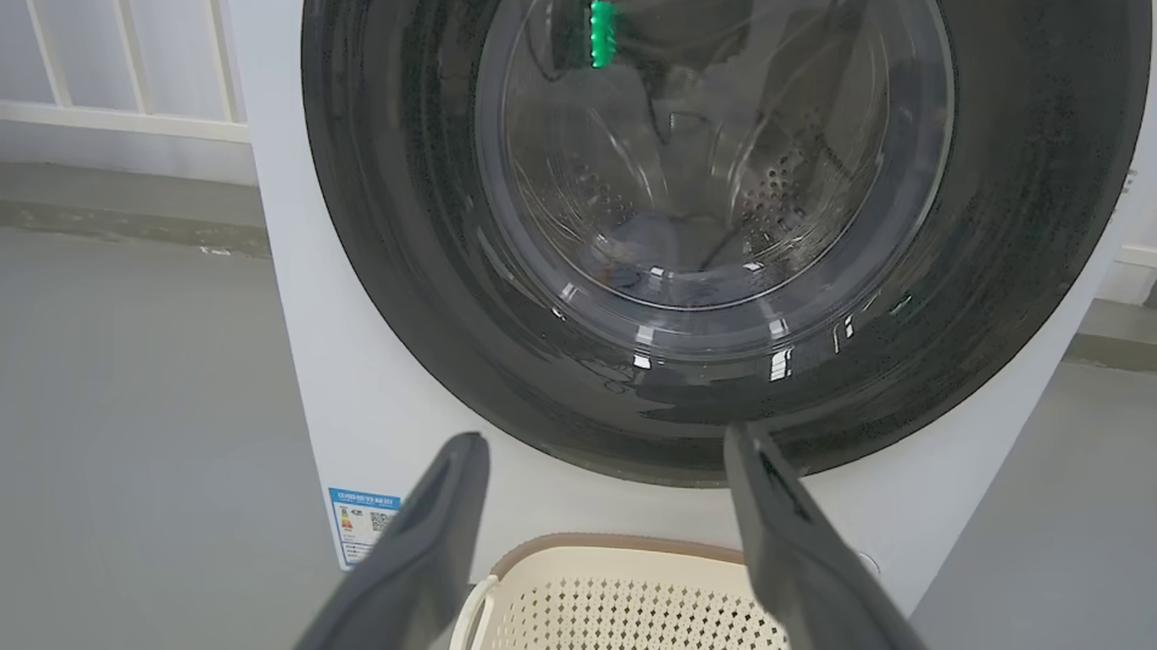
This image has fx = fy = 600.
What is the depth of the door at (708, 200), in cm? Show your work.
Actual size ≈ 46.8 cm
Opposite edges: (325, 200), (1116, 200)
Size in the image = 1116 − 325 = 791 px
Distance = focal length × actual size ÷ size in the image = 600 × 46.8 ÷ 791 = 35.5 cm
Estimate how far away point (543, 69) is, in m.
0.375
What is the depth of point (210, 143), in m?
1.108
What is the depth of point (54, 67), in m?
1.001
